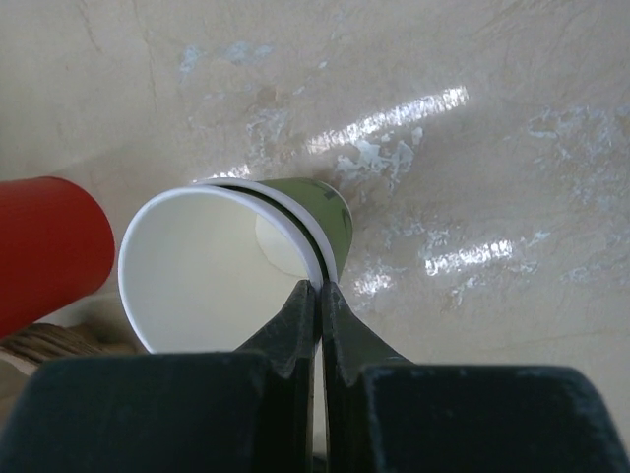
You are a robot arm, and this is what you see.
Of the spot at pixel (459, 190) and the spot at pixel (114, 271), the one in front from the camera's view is the spot at pixel (459, 190).
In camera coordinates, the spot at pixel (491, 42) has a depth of 0.24 meters.
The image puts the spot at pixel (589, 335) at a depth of 0.27 meters.
